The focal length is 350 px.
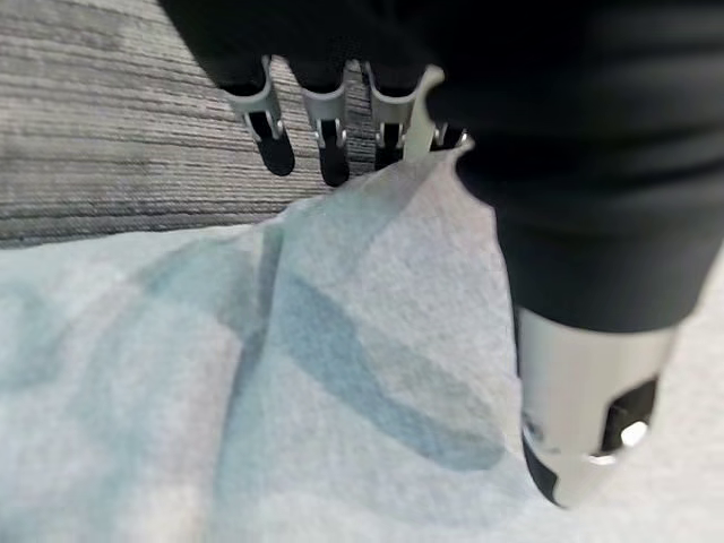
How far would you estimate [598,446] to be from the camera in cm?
7.8

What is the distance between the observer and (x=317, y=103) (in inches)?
5.92

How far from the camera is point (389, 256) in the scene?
137 millimetres

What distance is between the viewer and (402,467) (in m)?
0.13

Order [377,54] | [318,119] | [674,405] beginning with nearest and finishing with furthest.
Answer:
[377,54], [674,405], [318,119]

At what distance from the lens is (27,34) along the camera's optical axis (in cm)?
26.5

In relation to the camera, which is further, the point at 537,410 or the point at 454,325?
the point at 454,325

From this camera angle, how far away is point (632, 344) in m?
0.06

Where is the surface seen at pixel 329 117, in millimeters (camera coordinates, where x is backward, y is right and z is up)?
(-159, -18, 78)

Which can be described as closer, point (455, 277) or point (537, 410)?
point (537, 410)

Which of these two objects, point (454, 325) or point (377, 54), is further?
point (454, 325)

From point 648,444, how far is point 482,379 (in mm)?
55

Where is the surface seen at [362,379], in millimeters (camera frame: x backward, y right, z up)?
(-134, -3, -33)

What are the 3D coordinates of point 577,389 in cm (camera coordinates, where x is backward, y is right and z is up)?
(-7.2, 4.2, -2.0)

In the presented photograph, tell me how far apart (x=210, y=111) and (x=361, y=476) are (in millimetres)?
359

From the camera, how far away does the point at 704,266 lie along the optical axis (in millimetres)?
54

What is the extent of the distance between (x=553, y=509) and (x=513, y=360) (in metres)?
0.05

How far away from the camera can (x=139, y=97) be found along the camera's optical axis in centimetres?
31.0

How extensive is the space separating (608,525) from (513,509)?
30mm

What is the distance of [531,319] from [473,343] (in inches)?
2.31

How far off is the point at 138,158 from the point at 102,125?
0.04 metres

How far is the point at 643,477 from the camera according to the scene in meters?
0.12

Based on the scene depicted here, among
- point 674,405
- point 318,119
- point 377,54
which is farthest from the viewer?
point 318,119
